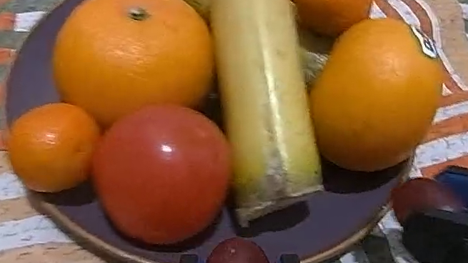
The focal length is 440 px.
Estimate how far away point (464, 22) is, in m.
0.283
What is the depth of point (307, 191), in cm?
14.5
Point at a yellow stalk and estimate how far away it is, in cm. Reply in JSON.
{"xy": [267, 76], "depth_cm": 15.3}
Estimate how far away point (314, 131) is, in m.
0.162
